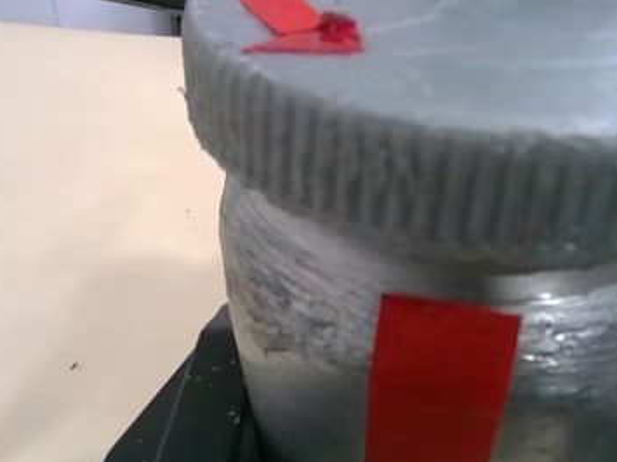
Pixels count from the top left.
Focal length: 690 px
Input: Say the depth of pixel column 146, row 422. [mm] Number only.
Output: 66
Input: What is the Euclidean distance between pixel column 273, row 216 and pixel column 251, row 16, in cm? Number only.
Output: 1.7
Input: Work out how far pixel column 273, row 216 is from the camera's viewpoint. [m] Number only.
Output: 0.056
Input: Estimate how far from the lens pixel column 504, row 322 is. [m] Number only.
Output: 0.050
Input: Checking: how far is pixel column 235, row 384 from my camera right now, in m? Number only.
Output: 0.068
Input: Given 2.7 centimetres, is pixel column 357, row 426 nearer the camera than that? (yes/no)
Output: No
